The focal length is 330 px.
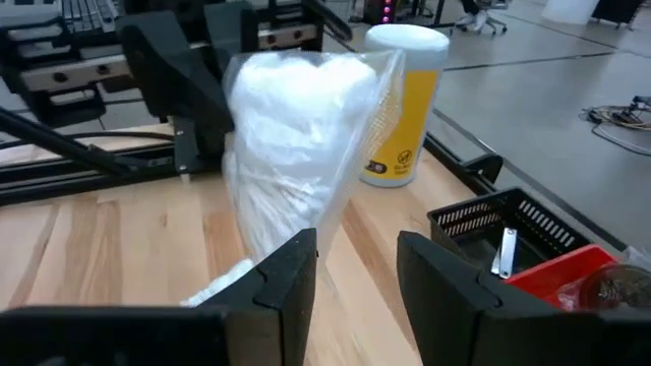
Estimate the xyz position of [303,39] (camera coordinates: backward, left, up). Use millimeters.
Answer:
(-238, 16, 105)

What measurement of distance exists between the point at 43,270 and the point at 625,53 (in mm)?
6042

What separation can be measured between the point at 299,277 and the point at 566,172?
2.603 meters

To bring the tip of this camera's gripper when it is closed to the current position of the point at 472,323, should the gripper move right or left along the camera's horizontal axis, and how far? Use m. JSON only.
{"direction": "right", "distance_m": 0.017}

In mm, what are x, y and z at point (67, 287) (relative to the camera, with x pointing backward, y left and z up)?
(-356, 279, -111)

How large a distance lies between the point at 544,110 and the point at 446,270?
11.374ft

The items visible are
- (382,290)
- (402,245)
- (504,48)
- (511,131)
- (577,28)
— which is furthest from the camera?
(577,28)

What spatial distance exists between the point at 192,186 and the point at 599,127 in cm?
329.4

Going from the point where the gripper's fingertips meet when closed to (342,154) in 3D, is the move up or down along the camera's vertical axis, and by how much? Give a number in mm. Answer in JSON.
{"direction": "up", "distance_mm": 31}

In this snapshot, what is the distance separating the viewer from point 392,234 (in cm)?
44.1

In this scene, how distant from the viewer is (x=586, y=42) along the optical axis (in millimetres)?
4709

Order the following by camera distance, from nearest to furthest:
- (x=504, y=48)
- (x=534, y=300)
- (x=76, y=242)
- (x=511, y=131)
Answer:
(x=534, y=300)
(x=76, y=242)
(x=511, y=131)
(x=504, y=48)

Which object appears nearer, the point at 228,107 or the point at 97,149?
the point at 228,107

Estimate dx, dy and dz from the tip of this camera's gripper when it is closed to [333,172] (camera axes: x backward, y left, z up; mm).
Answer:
(-31, 7, 24)

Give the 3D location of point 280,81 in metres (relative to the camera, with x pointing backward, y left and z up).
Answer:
(-0.147, 0.020, 0.046)

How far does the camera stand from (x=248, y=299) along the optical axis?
0.061 m

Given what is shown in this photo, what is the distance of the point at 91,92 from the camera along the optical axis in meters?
0.195

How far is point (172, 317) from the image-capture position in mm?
35

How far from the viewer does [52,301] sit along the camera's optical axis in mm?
341

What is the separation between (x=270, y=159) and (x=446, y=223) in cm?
32.5

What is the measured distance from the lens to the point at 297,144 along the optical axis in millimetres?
141

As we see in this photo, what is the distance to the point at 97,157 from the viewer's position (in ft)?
1.484

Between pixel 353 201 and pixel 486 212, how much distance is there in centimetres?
18.1

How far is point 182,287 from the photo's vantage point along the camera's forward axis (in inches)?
14.29

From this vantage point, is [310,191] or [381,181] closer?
[310,191]

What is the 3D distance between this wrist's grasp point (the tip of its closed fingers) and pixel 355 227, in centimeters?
34.3

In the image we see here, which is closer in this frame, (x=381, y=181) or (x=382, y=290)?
(x=382, y=290)
